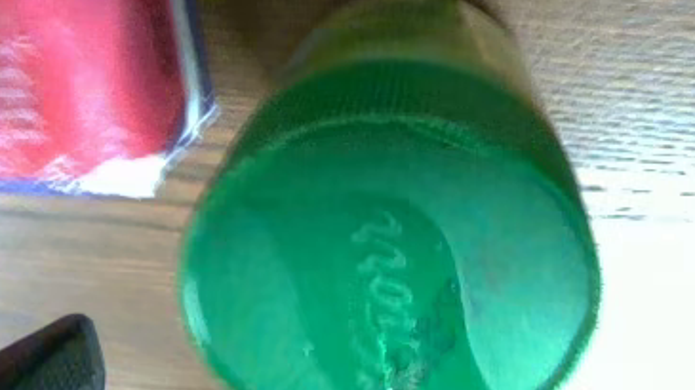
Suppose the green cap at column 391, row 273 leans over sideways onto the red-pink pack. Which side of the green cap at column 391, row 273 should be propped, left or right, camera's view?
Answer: left
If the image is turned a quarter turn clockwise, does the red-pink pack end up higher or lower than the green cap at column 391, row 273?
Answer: higher
